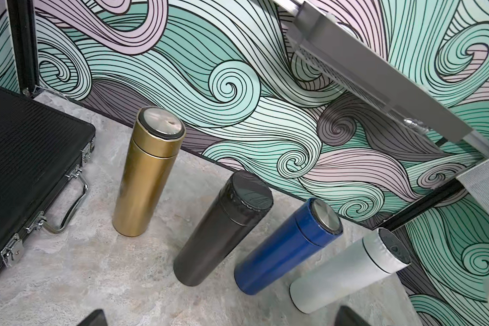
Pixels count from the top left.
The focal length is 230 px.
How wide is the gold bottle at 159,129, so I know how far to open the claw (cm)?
5.9
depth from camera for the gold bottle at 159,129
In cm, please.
27.5
